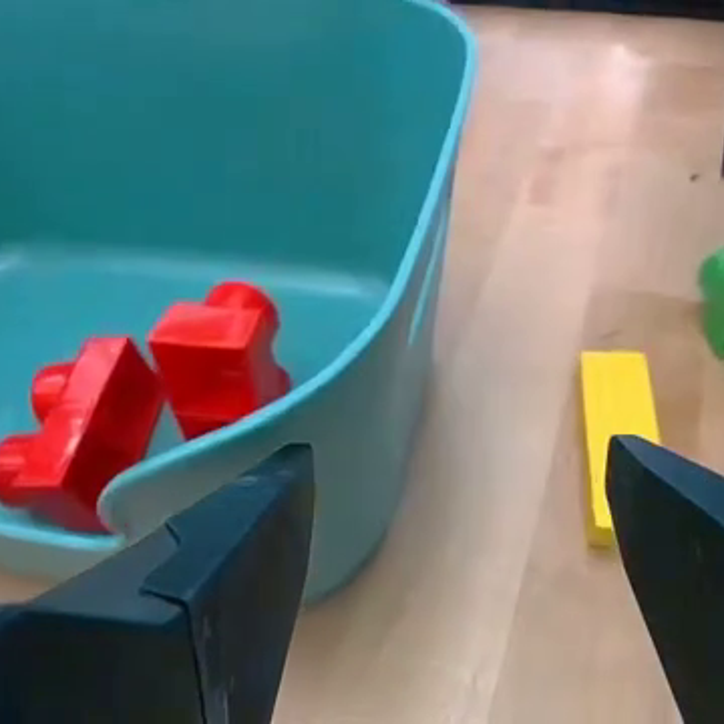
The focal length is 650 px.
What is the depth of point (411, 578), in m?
0.207
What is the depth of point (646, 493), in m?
0.089
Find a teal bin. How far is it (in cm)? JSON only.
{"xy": [35, 163], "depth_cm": 28.4}
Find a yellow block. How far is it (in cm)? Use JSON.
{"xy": [616, 371], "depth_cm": 23.6}
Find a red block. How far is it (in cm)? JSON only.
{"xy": [97, 395], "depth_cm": 21.0}
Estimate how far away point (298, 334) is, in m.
0.273
